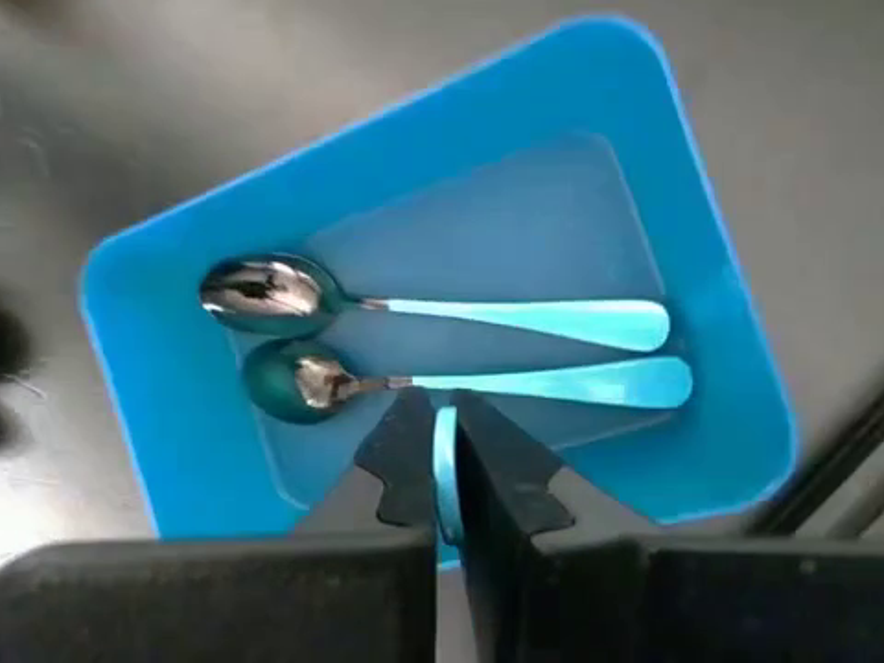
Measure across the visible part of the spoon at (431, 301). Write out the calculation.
Physical size ≈ 17.1 cm
Endpoints: (201, 292), (665, 311)
Size in pixels = √((665 - 201)² + (311 - 292)²) = 464 px
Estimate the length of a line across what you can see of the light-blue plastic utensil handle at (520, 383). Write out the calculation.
Physical size ≈ 10.1 cm
Endpoints: (413, 383), (691, 383)
Size in pixels = 691 - 413 = 278 px
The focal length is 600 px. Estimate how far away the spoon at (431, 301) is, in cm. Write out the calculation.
Depth = focal length × physical size / size in pixels = 600 × 17.1 / 464 = 22.1 cm
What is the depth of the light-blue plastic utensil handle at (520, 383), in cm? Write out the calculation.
Depth = focal length × physical size / size in pixels = 600 × 10.1 / 278 = 21.8 cm
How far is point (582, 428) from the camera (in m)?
0.222
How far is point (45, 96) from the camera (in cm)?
29.1
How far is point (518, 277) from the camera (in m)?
0.226
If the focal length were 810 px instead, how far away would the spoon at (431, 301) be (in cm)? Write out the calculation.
Depth = focal length × physical size / size in pixels = 810 × 17.1 / 464 = 29.9 cm
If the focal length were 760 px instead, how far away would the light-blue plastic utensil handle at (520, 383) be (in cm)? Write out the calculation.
Depth = focal length × physical size / size in pixels = 760 × 10.1 / 278 = 27.6 cm
